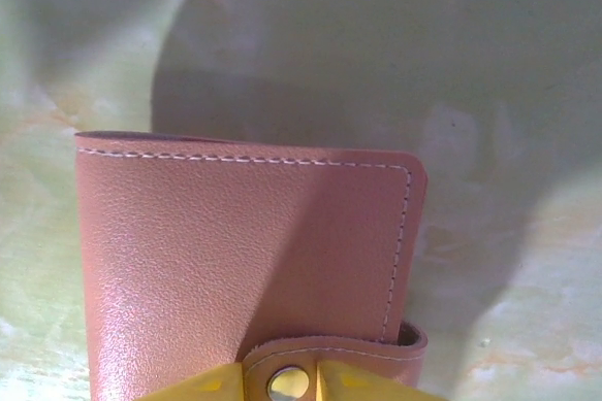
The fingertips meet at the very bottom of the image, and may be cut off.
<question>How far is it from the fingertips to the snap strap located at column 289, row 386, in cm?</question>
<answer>0.7 centimetres</answer>
